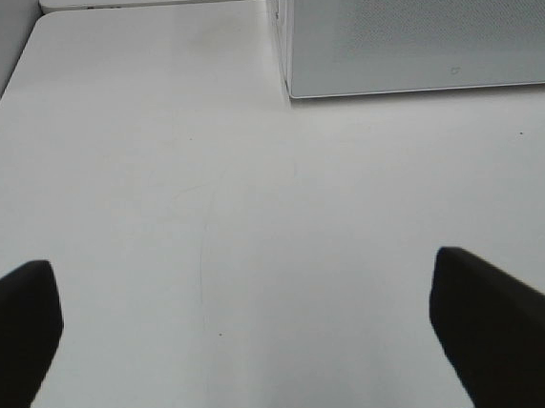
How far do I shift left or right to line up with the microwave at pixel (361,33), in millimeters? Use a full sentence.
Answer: Compared with the fingertips, the microwave at pixel (361,33) sits off to the side by 117 mm to the right.
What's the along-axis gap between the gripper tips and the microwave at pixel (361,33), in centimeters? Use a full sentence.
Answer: The forward distance from the fingertips along the tool axis to the microwave at pixel (361,33) is 37.6 cm.
